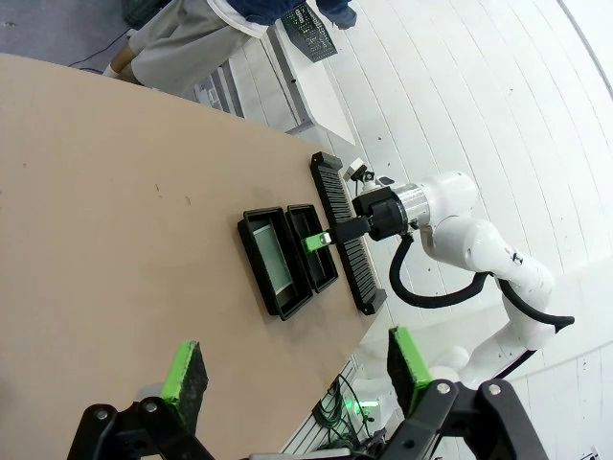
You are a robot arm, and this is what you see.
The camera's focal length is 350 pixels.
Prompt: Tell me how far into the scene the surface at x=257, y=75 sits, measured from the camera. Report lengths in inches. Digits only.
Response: 98.6

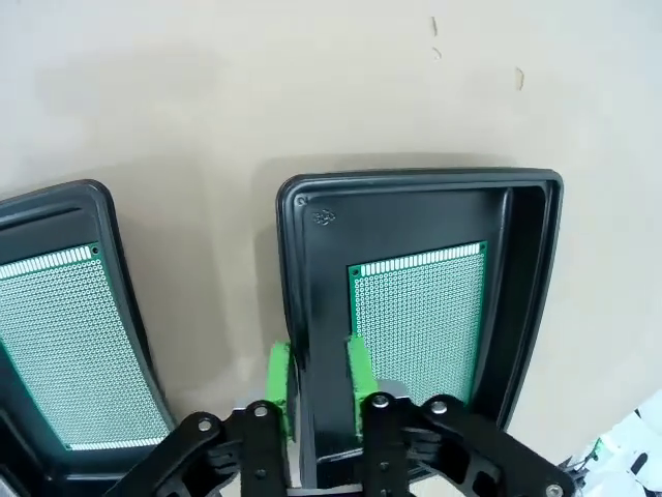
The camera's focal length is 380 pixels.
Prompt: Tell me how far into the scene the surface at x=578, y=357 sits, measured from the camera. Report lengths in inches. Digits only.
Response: 10.5

